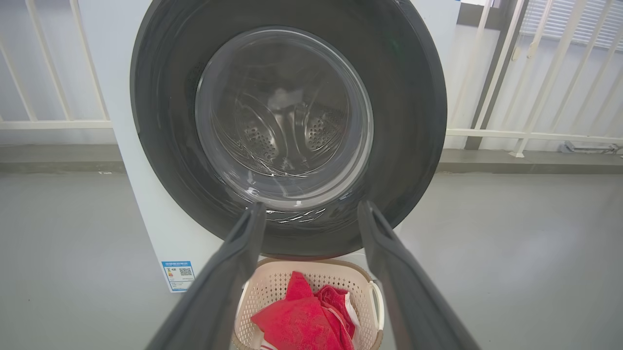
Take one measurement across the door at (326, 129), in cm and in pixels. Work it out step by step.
Real size ≈ 45.7 cm
Endpoints: (137, 129), (445, 129)
Size in the image = 445 - 137 = 308 px
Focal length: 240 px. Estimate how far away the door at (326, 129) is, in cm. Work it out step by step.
Depth = focal length * real size / size in the image = 240 * 45.7 / 308 = 35.6 cm
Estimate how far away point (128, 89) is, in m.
0.378
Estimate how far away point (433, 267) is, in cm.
72.1
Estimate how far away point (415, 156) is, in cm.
34.2
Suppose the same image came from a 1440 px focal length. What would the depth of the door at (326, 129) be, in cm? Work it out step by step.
Depth = focal length * real size / size in the image = 1440 * 45.7 / 308 = 213.7 cm
